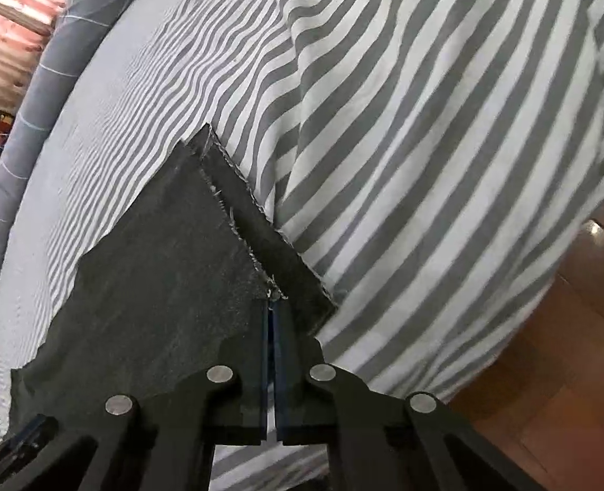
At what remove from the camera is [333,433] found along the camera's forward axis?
6.5cm

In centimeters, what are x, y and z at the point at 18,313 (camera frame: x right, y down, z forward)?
(-51.1, 13.7, 41.8)

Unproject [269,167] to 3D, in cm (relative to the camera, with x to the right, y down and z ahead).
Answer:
(-1.4, -3.5, 14.3)

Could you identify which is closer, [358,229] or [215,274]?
[358,229]

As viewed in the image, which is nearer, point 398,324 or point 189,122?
point 398,324

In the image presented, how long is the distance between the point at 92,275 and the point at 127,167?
9.5 cm

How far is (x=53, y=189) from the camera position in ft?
1.391

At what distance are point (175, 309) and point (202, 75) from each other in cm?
16.4

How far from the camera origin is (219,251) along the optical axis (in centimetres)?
14.9

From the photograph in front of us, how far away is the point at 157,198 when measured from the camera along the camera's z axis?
191mm

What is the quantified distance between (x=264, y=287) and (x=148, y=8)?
0.643 metres

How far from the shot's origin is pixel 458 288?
0.101m

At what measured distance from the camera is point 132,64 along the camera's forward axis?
1.130 ft

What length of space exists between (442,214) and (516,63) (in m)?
0.068

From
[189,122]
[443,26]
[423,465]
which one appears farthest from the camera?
[189,122]

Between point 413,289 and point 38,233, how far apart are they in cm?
57.8

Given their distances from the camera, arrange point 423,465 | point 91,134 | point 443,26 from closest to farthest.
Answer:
point 423,465 → point 443,26 → point 91,134

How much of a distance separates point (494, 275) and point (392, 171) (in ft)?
0.172

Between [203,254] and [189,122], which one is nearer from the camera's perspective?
[203,254]

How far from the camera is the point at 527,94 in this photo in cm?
8.7

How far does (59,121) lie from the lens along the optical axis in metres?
0.684

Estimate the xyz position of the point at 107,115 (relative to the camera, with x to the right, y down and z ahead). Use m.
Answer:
(-0.243, -0.163, 0.332)

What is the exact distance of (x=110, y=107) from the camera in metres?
0.337
